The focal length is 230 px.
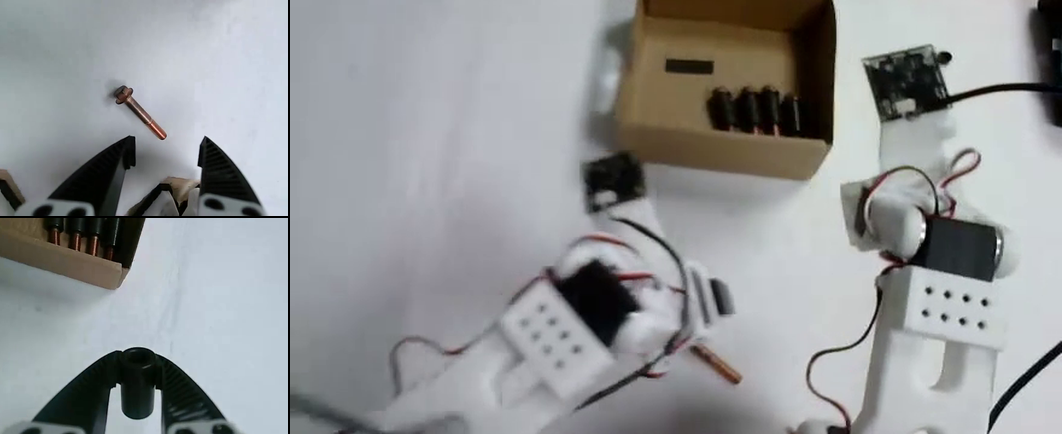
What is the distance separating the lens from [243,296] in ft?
0.956

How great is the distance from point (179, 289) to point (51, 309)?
0.479 ft

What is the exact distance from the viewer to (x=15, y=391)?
0.222 metres

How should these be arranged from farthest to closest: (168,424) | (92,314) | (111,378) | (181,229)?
(181,229) > (92,314) > (111,378) > (168,424)

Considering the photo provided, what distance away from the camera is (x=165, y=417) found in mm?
85

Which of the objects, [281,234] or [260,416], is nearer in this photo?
[260,416]

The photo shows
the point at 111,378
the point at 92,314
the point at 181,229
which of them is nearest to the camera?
the point at 111,378

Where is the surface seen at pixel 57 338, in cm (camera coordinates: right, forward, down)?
(-9.0, 23.8, 1.3)

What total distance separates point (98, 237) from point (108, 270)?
65 millimetres

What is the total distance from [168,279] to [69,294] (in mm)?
114

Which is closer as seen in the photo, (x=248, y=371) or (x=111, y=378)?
(x=111, y=378)

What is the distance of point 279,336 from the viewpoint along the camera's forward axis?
293mm

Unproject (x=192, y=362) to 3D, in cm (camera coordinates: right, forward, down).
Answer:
(5.6, 26.4, 4.2)

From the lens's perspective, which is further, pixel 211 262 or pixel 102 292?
pixel 211 262

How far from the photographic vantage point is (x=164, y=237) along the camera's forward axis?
282 millimetres

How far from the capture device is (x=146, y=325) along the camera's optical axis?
0.852 ft

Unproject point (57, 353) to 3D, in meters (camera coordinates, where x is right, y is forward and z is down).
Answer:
(-0.088, 0.236, 0.028)

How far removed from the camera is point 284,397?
0.921 feet

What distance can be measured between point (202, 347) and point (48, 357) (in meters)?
0.169

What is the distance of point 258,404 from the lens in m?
0.272

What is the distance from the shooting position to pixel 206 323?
0.903ft

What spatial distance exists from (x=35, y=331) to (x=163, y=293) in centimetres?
14.4

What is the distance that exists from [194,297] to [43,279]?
0.563 feet
